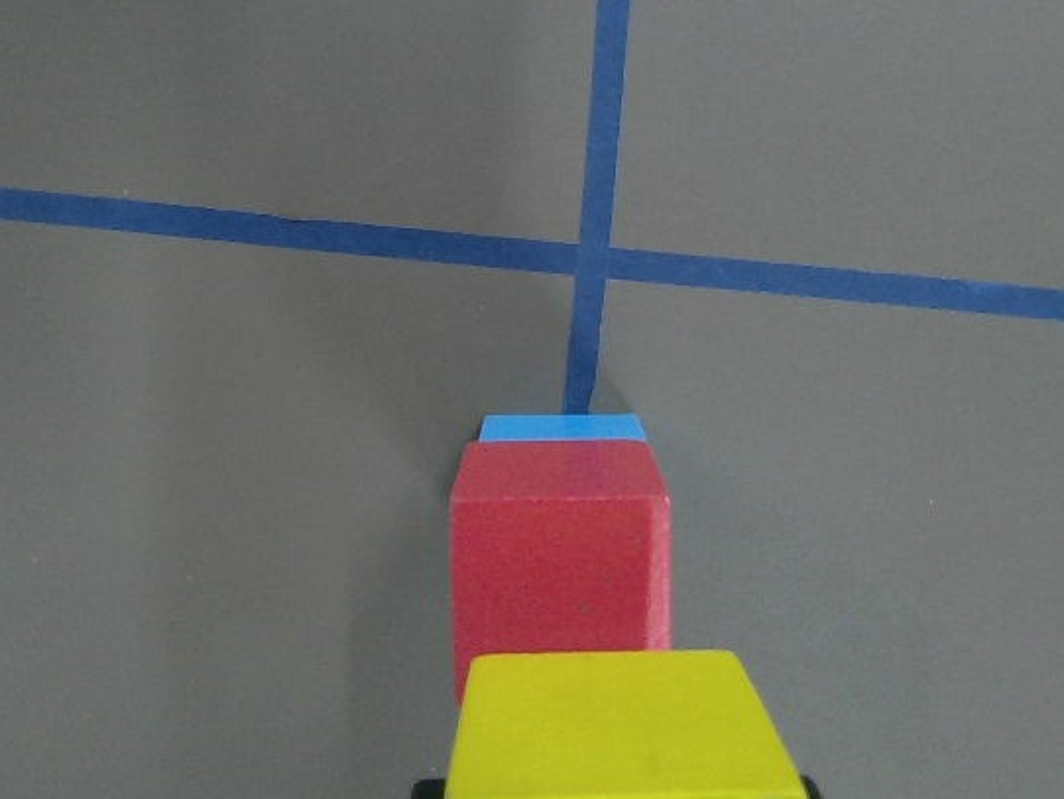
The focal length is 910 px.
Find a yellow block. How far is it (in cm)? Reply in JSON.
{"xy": [598, 725], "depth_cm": 14.6}
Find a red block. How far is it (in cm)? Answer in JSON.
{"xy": [559, 522], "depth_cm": 20.8}
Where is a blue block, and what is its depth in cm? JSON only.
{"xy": [498, 426], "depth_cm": 28.8}
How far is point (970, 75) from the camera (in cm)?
28.4
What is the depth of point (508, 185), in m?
0.288
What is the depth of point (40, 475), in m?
0.301
